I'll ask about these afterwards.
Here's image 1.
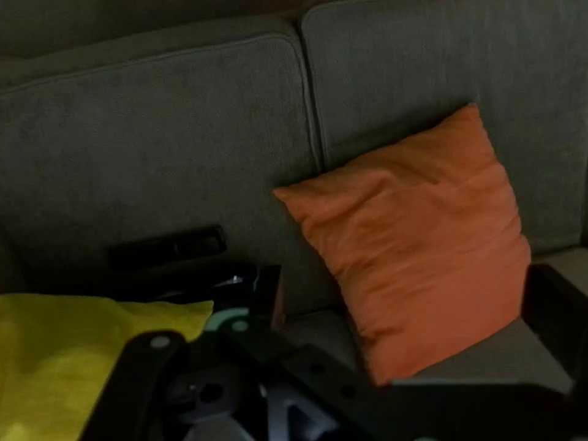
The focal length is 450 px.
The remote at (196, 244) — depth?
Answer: 81.8 centimeters.
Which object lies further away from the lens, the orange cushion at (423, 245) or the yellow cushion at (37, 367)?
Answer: The orange cushion.
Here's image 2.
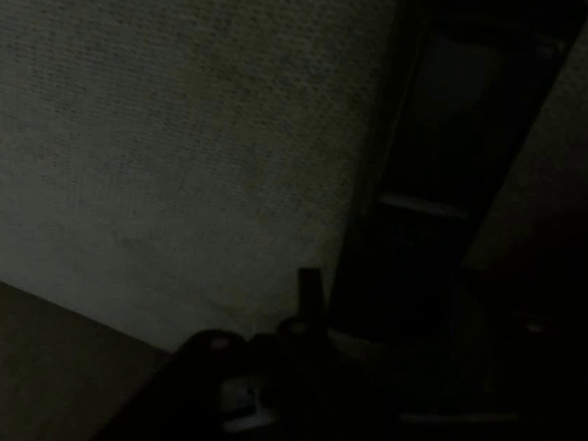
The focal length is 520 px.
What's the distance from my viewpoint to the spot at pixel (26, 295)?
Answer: 46.2 centimeters.
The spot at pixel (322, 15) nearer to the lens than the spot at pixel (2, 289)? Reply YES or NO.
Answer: YES.
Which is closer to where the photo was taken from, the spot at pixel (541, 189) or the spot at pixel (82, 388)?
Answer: The spot at pixel (541, 189).
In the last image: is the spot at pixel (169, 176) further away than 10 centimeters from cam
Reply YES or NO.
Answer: YES.
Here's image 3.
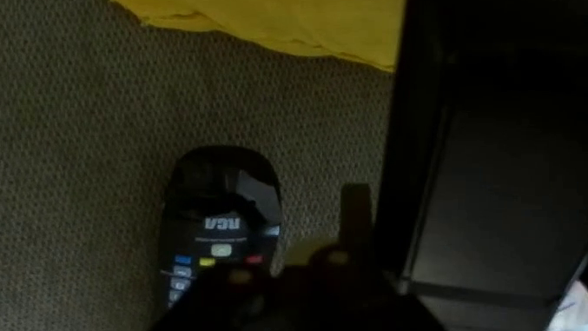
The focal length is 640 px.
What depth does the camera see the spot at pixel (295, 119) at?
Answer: 29.1 centimeters.
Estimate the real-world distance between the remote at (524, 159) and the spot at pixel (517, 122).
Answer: 1.0 centimeters.
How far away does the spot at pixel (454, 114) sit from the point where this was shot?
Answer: 10.3 centimeters.
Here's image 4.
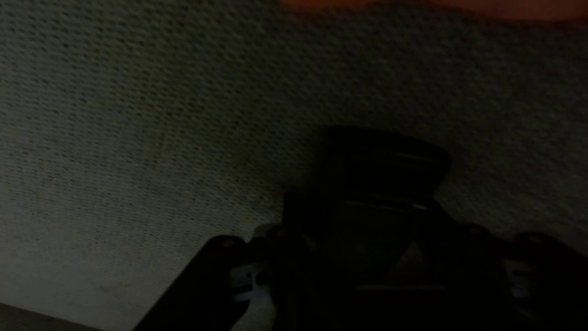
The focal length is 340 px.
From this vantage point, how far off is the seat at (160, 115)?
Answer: 13.7 centimeters.
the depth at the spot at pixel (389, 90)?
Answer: 11.9 centimeters.
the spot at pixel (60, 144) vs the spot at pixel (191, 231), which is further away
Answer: The spot at pixel (191, 231).
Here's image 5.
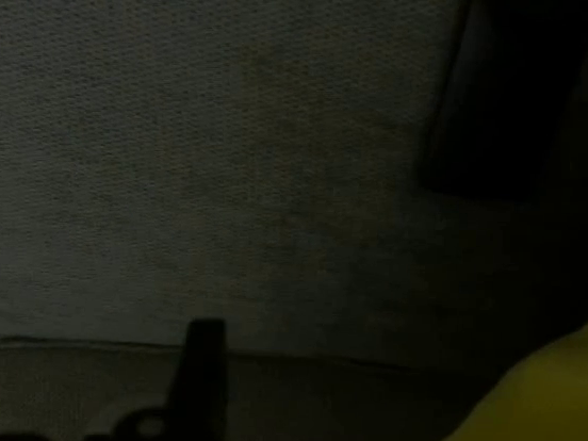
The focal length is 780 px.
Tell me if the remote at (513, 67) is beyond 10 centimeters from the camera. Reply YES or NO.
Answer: YES.
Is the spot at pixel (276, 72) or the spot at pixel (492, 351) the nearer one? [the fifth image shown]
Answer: The spot at pixel (276, 72).
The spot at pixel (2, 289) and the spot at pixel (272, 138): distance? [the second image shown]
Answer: 36.2 centimeters.
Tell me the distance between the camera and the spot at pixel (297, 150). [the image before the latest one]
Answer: 14.2 centimeters.
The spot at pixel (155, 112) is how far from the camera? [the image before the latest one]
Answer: 13.7 centimeters.
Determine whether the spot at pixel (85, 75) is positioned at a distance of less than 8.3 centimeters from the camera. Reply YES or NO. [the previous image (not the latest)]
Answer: NO.
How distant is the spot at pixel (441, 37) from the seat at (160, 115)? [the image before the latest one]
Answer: 10.7 centimeters.
